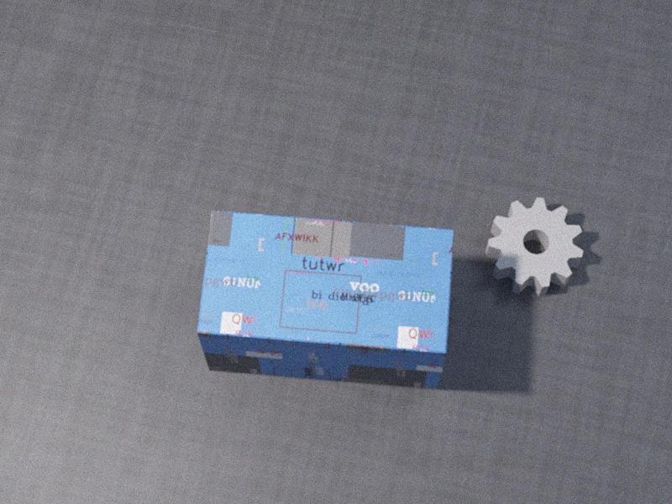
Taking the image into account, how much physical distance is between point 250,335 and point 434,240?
0.357ft

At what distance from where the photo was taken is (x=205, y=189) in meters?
0.929

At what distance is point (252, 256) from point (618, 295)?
21.9 centimetres

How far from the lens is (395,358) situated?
83.3 cm

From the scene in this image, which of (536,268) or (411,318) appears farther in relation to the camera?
(536,268)

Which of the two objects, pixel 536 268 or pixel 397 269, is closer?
pixel 397 269

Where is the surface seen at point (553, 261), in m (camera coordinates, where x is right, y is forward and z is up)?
(0.122, 0.894, -0.005)

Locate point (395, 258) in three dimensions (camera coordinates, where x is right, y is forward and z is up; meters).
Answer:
(0.031, 0.831, -0.003)

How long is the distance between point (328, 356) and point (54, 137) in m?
0.227

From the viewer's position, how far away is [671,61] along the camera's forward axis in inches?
37.54

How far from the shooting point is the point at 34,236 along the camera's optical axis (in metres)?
0.920

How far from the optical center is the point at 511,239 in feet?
2.948

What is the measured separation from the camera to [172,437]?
88.1 centimetres

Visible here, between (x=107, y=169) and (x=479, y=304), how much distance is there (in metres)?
0.231

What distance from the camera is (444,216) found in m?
0.922

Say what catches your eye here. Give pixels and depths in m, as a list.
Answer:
- box (326, 299): 0.824 m

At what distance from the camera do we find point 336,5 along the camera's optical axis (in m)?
0.967
